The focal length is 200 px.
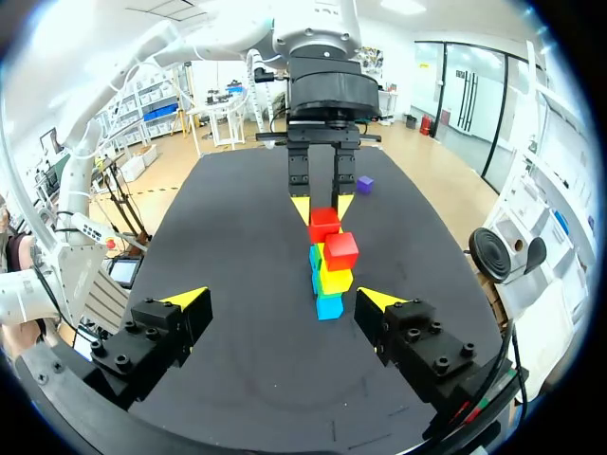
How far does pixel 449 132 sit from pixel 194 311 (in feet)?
16.074

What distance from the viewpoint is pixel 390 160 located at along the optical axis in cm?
61.2

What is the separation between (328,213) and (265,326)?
0.572 ft

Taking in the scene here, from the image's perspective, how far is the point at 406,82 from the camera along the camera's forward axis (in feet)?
11.305

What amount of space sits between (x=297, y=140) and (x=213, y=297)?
0.253 metres

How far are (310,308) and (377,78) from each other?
5.104m

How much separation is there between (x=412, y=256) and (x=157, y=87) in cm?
498.4

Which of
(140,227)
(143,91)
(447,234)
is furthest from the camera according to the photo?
(143,91)

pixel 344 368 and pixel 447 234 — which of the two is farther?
pixel 447 234

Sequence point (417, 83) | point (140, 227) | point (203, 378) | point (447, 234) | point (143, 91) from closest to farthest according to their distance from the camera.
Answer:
point (203, 378) → point (447, 234) → point (140, 227) → point (143, 91) → point (417, 83)

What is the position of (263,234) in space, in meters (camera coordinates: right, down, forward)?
(-0.052, 0.026, 0.378)

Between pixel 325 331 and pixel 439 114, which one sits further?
pixel 439 114

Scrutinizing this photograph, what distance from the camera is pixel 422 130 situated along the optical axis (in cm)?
350.6

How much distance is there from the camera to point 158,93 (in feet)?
9.632

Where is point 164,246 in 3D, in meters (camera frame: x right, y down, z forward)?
(-0.261, 0.054, 0.354)

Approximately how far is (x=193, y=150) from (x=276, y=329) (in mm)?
3169

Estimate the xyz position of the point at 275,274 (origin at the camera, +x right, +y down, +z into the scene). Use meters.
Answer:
(-0.025, 0.086, 0.313)

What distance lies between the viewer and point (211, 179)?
1.755ft

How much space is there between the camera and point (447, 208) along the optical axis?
163.5 centimetres

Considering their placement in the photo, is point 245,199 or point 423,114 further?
point 423,114

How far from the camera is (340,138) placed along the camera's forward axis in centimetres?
18.9

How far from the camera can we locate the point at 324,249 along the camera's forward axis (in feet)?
0.702

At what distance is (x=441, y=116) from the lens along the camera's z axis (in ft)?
10.046
